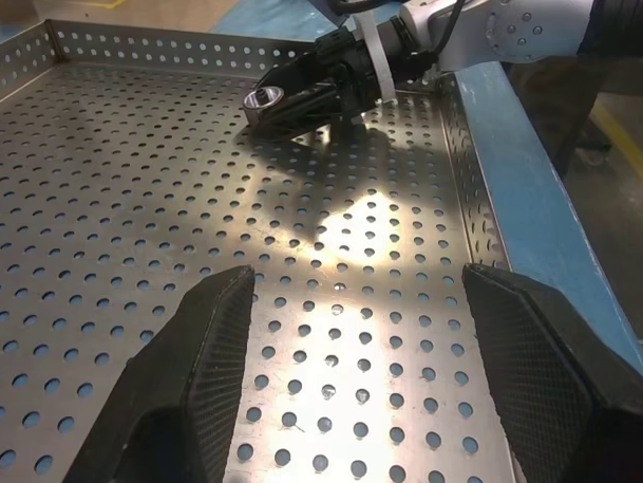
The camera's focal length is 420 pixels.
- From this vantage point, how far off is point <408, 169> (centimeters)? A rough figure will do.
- about 30 cm
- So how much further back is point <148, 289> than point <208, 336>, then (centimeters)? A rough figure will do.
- about 14 cm
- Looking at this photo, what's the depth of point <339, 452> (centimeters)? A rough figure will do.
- about 16 cm
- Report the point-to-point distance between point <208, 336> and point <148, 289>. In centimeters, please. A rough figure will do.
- about 16 cm
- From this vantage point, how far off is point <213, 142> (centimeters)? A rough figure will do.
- about 32 cm
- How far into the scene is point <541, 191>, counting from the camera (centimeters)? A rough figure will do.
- about 28 cm
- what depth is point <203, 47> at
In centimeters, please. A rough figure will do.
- about 41 cm
